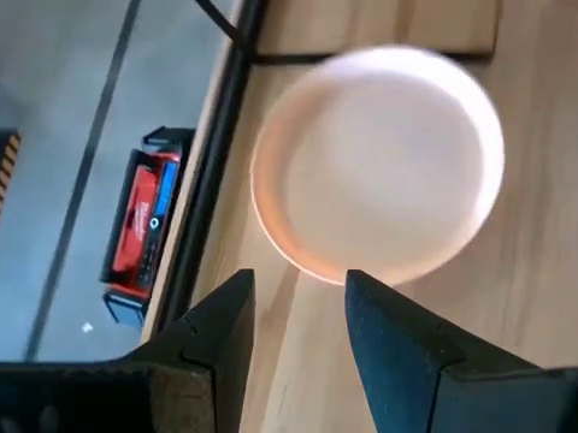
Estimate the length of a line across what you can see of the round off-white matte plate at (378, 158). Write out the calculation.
Actual span: about 18.7 cm
Opposite edges: (251, 165), (502, 165)
Span in the image = 502 - 251 = 251 px
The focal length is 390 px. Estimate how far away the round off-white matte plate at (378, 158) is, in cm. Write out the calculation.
Distance from the camera = focal length * actual span / span in the image = 390 * 18.7 / 251 = 29.1 cm
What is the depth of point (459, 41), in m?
0.30
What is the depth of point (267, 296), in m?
0.33
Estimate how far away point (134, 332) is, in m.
1.48
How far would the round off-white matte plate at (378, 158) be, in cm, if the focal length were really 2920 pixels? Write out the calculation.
Distance from the camera = focal length * actual span / span in the image = 2920 * 18.7 / 251 = 217.5 cm
